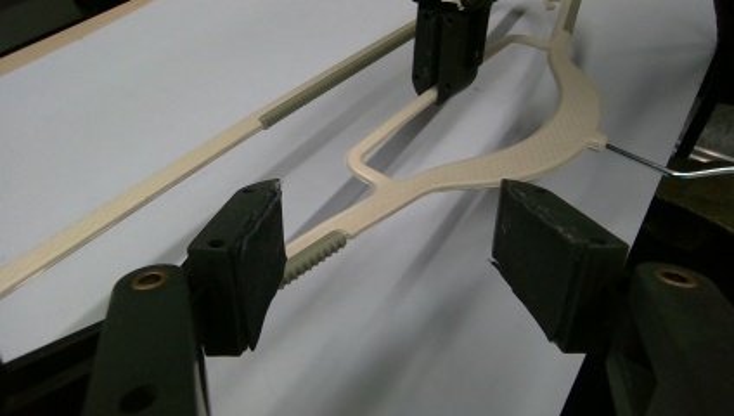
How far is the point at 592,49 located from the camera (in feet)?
0.955

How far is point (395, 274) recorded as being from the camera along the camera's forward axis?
182 mm

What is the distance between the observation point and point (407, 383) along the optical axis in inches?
5.98

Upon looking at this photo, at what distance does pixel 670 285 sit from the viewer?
0.213 ft

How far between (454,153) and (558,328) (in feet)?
0.537

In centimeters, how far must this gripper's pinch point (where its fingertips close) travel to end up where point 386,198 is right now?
2.3

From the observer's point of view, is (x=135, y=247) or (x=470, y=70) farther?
(x=135, y=247)

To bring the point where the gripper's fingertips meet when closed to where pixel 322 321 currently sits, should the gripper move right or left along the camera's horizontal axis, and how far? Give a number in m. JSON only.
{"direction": "left", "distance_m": 0.030}

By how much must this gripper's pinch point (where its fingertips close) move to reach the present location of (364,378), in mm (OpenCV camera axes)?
(-11, 68, 43)

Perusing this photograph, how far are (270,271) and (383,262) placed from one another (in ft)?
0.329

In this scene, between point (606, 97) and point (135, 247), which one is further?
point (606, 97)

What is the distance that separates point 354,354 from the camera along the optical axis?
16.1cm

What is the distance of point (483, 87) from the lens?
0.270 meters

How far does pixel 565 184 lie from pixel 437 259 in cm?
8.9

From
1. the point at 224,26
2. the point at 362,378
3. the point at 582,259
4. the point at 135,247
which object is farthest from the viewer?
the point at 224,26

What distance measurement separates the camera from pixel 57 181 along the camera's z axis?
0.792 feet

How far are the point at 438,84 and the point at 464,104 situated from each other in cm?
9.3

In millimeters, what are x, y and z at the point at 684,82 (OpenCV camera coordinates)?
(220, -88, 259)

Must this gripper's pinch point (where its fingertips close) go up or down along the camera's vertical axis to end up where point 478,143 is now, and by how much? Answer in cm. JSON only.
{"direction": "up", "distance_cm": 4.3}

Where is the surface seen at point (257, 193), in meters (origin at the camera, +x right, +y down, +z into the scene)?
(-0.028, -0.004, 0.096)

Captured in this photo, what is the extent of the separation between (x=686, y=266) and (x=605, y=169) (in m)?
0.074

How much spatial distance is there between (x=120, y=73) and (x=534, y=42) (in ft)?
1.140

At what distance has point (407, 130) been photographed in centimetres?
24.6

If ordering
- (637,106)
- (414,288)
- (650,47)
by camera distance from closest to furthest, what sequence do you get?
(414,288)
(637,106)
(650,47)

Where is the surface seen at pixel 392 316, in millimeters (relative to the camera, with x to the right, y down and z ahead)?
(11, 49, 170)

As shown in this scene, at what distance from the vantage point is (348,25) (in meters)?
0.343

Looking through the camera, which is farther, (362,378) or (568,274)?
(362,378)
